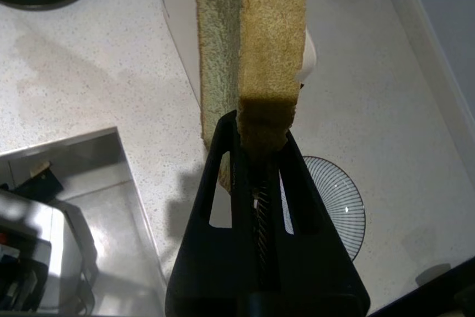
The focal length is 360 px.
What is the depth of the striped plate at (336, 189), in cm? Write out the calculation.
Actual size ≈ 14.1 cm
Edges: (321, 158), (362, 241)
Apparent size = √((362 − 321)² + (241 − 158)²) = 93 px
Distance = focal length × actual size / apparent size = 360 × 14.1 / 93 = 54.6 cm
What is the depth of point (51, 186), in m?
1.268
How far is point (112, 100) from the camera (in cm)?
52.1
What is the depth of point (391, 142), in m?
0.640
